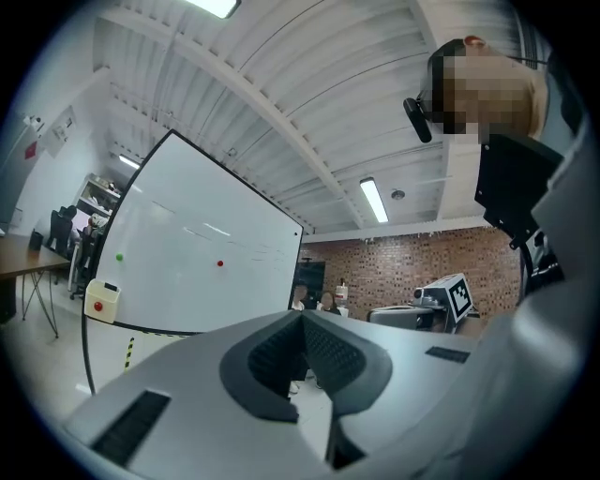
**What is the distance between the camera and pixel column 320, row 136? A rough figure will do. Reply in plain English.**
The camera is separated from pixel column 320, row 136 by 181 centimeters.

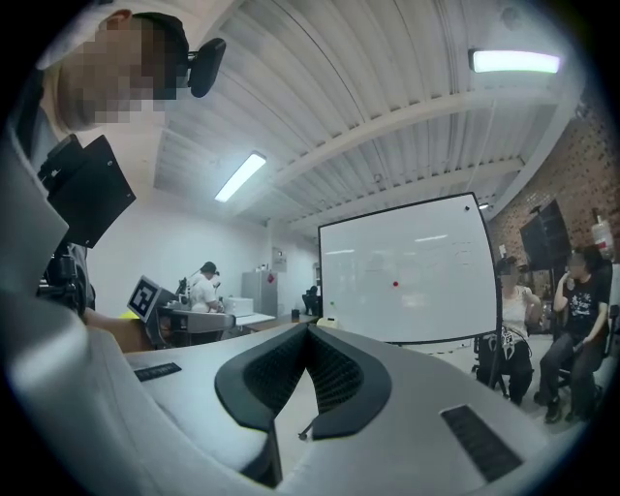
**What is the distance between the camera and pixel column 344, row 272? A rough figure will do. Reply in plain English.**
The camera is separated from pixel column 344, row 272 by 115 centimeters.

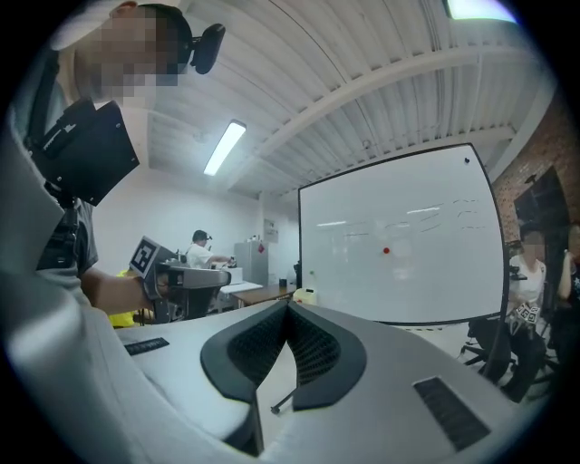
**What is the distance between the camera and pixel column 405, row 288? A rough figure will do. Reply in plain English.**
The camera is separated from pixel column 405, row 288 by 57 centimeters.

